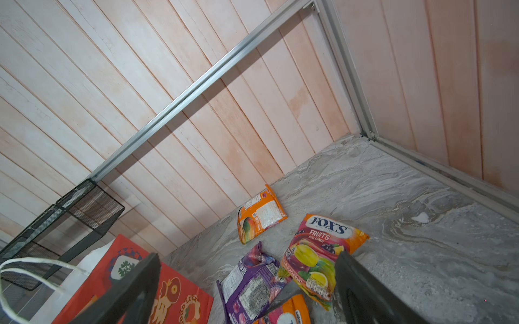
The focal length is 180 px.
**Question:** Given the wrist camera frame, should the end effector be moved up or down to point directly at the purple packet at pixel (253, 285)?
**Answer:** Down

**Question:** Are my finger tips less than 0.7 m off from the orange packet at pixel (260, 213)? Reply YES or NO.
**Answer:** YES

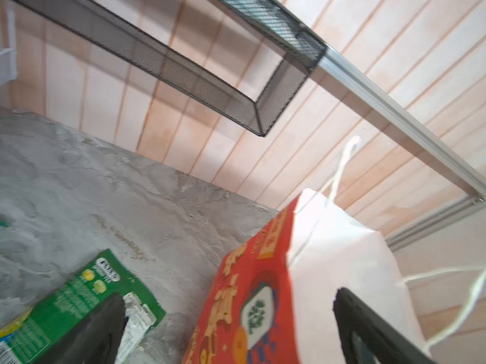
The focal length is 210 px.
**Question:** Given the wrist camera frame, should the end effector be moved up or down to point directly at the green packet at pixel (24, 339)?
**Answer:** Down

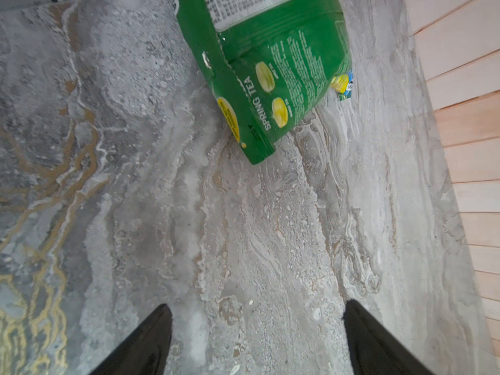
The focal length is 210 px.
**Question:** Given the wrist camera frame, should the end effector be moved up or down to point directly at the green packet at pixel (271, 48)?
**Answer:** Up

